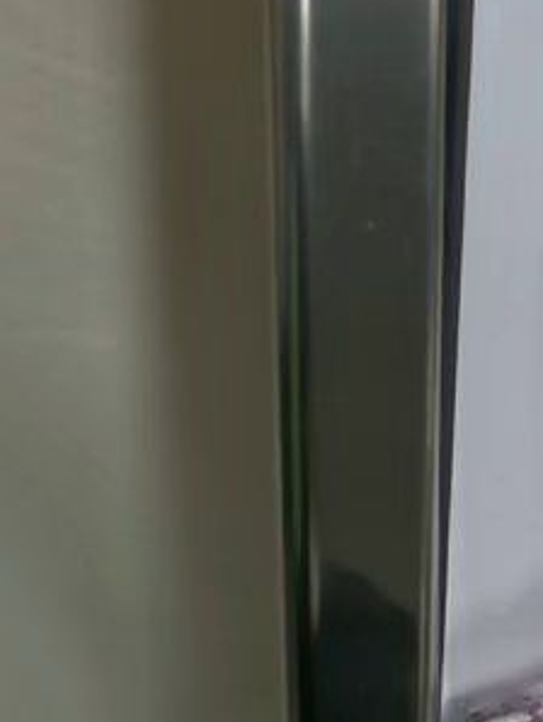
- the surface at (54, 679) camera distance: 12.7 centimetres.
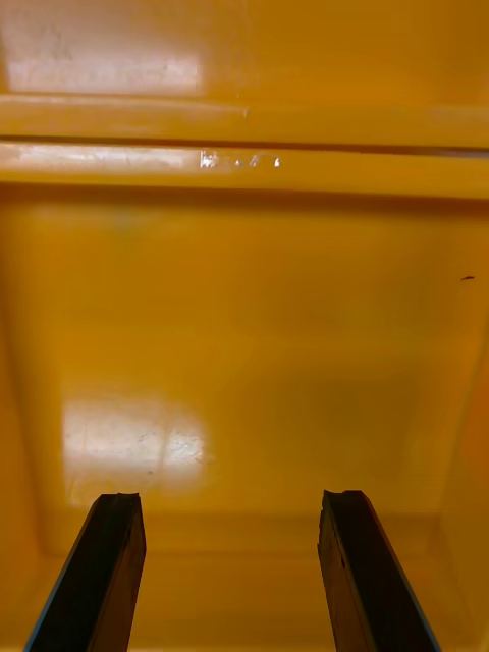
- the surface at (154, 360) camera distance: 25.2 centimetres.
